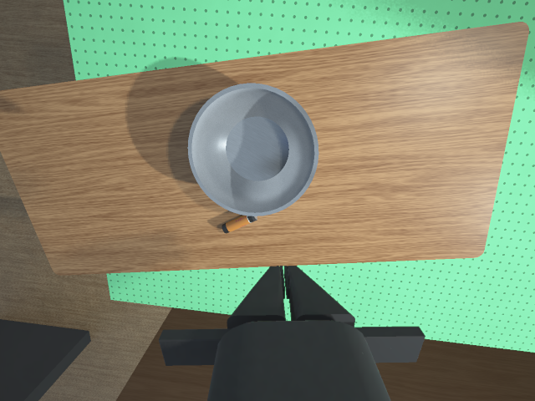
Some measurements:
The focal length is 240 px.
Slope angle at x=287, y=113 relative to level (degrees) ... 57
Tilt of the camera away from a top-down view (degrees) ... 19
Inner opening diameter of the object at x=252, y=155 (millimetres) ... 134
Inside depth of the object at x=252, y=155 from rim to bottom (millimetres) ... 47
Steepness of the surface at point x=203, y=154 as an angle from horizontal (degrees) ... 63
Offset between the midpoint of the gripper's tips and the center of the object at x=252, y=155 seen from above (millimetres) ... 69
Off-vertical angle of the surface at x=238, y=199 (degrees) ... 26
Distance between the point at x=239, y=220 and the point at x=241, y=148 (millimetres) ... 97
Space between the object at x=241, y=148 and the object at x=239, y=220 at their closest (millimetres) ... 25
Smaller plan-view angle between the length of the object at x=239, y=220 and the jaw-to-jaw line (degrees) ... 26
